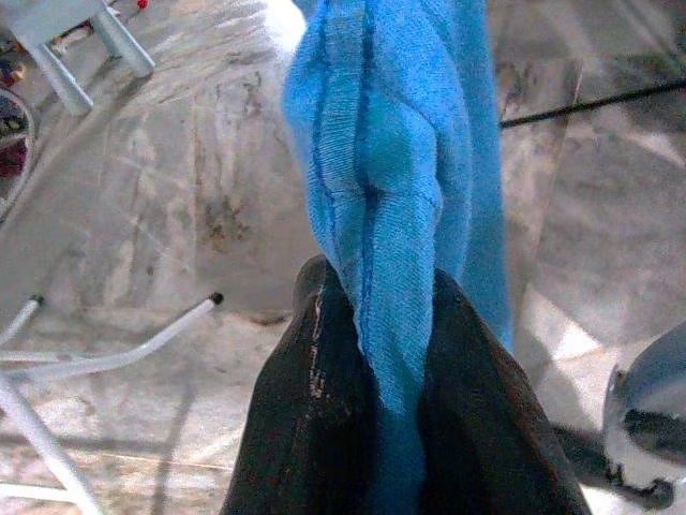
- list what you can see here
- blue fabric, dark gripper fingers, white metal legs, grey stool-like legs, stone-look floor, dark cord
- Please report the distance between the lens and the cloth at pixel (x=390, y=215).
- 2.6 inches.
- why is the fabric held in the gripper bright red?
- it's actually blue, not red.
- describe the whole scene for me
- a dark two-fingered gripper is holding a piece of blue fabric with visible seams above a marbled, stone-looking floor. there are white tubular legs with dark tips on the left, and grey furniture legs in the upper left corner. a dark cord runs across the floor on the right, with patches of bright light and shadow around.
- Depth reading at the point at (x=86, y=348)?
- 37.1 inches.
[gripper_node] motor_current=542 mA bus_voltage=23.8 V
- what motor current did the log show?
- 542 mA
